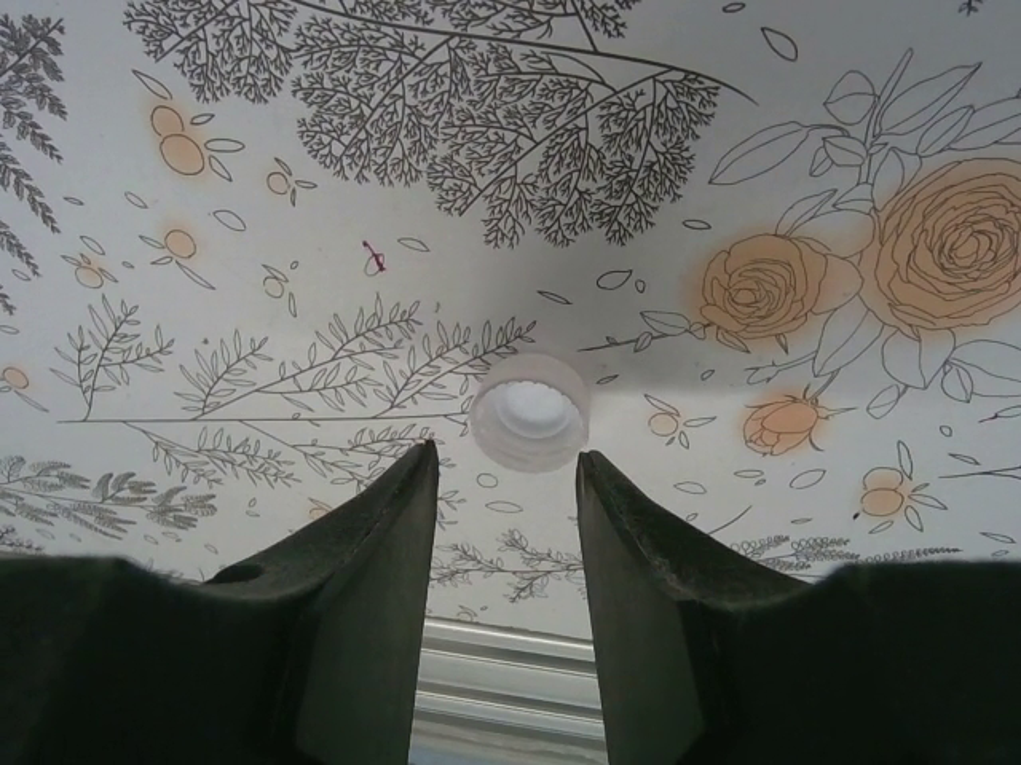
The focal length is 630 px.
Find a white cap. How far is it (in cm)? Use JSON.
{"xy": [528, 411], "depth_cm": 16.9}
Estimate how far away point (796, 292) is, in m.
0.14
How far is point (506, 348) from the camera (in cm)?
16.4
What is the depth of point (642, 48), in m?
0.12
